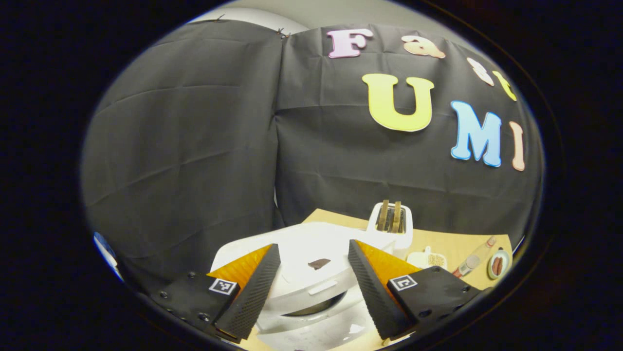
Estimate the distance from the camera to the surface at column 343, row 133.
Options: 374 mm | 736 mm | 96 mm | 190 mm

736 mm

Estimate the distance from the camera to the surface at column 236, row 235.
Options: 815 mm | 1291 mm

815 mm

Estimate the distance from the camera to the surface at column 348, row 224.
Options: 1031 mm | 442 mm | 1573 mm | 675 mm

675 mm

Estimate the distance from the camera to the surface at column 393, row 285.
Options: 253 mm | 29 mm | 60 mm | 123 mm

60 mm

Estimate the distance from the camera to the surface at column 443, row 145.
Options: 883 mm | 503 mm

503 mm

Estimate the distance from the camera to the surface at column 348, row 148.
Options: 1295 mm | 744 mm

744 mm

